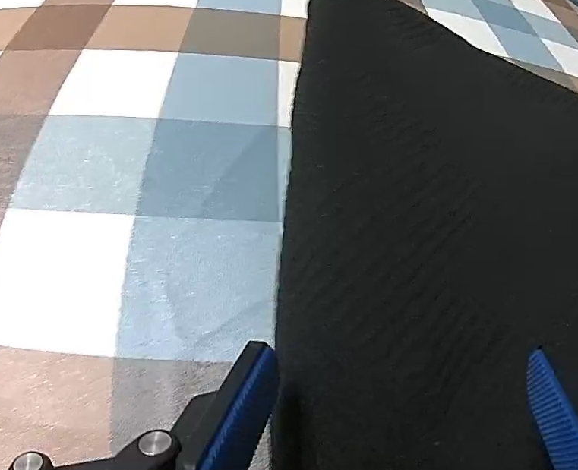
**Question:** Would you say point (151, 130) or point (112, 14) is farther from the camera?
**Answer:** Point (112, 14).

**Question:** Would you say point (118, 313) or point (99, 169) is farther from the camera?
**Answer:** Point (99, 169).

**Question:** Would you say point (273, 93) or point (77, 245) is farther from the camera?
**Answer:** Point (273, 93).

